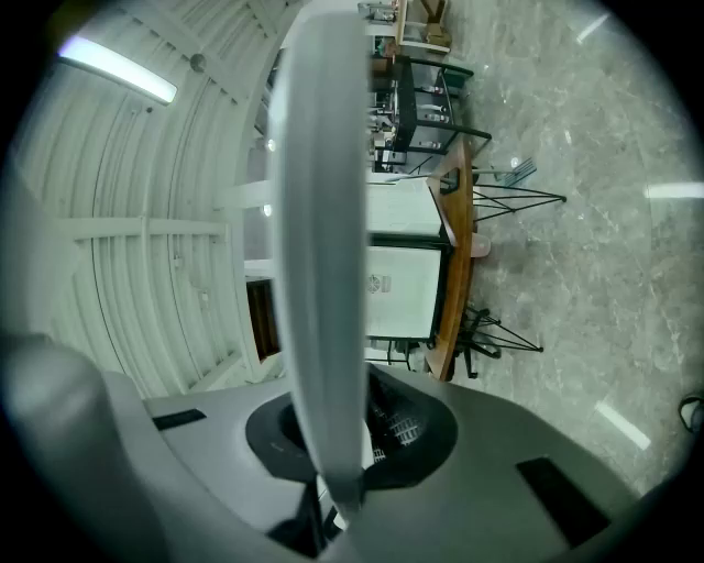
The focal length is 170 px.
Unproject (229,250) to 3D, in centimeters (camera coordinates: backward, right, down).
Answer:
(-155.1, -135.9, -32.8)

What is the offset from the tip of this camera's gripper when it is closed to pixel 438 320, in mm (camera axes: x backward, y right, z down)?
(-530, 356, 115)

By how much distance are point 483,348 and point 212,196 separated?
10.334 feet

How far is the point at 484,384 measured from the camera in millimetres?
1043

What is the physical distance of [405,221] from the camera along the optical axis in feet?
1.86

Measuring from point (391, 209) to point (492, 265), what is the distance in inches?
44.05

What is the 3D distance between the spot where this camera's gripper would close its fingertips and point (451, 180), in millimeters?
714

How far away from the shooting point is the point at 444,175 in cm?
58.7

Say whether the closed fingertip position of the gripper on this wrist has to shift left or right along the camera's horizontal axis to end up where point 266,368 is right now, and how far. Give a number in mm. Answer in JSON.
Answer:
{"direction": "left", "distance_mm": 1335}

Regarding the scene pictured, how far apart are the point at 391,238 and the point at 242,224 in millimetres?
1912

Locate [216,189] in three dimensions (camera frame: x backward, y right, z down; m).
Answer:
(-1.434, -1.574, -1.035)

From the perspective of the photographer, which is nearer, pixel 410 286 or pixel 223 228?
pixel 410 286

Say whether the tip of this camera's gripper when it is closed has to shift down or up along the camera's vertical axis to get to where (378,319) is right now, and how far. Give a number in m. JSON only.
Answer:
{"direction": "down", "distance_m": 0.154}

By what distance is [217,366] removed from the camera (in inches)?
59.28

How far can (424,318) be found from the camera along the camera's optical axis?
0.64 metres

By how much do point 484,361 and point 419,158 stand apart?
9.389 ft

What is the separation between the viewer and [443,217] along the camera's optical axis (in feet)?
1.95

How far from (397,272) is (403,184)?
0.42 meters

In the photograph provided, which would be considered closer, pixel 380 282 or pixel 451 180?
pixel 451 180

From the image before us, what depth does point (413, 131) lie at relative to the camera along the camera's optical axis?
1109 millimetres

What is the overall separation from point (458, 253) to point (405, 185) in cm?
39.3

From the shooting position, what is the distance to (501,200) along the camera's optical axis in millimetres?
912

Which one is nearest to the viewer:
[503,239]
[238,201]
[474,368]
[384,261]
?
[384,261]

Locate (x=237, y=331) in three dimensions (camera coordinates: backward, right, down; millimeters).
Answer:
(-1737, -1427, 628)

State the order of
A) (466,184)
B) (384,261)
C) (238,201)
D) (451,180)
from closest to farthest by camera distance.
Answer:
(466,184) → (451,180) → (384,261) → (238,201)

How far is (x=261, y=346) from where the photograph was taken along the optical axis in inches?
86.56
